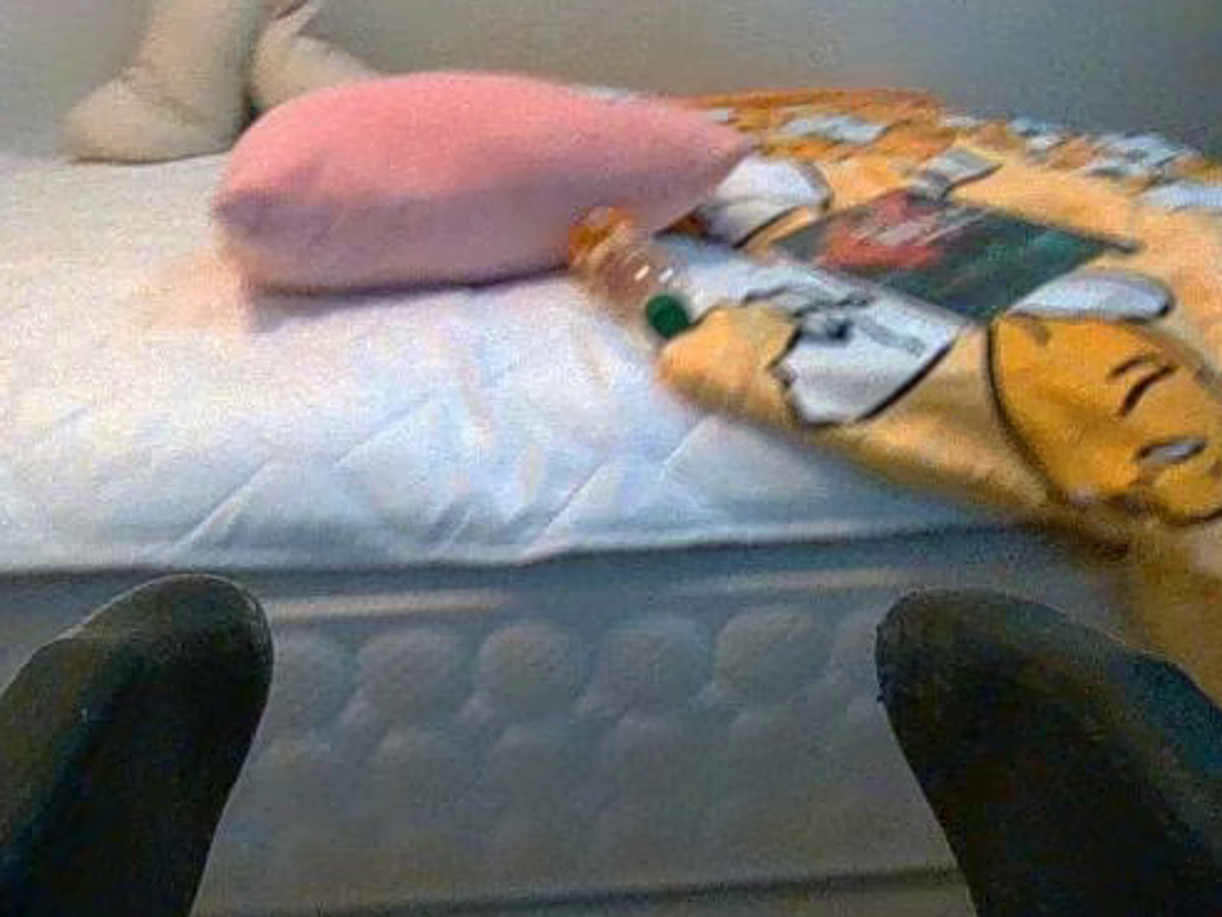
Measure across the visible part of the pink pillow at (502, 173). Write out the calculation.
Real size ≈ 35.3 cm
Opposite edges: (221, 192), (736, 159)
Apparent size = √((736 - 221)² + (192 - 159)²) = 516 px
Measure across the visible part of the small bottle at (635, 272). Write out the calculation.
Real size ≈ 4.7 cm
Opposite edges: (606, 302), (659, 249)
Apparent size = √((659 - 606)² + (302 - 249)²) = 75 px
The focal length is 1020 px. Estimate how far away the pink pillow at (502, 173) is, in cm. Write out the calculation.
Distance from the camera = focal length × real size / apparent size = 1020 × 35.3 / 516 = 69.8 cm
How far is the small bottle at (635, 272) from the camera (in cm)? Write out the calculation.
Distance from the camera = focal length × real size / apparent size = 1020 × 4.7 / 75 = 63.9 cm
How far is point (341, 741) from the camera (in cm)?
55.6
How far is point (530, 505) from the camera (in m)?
0.528
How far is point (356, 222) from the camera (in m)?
0.664
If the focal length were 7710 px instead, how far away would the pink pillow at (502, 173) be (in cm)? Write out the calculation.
Distance from the camera = focal length × real size / apparent size = 7710 × 35.3 / 516 = 527.4 cm
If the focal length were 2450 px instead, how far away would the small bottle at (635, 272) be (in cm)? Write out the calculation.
Distance from the camera = focal length × real size / apparent size = 2450 × 4.7 / 75 = 153.5 cm
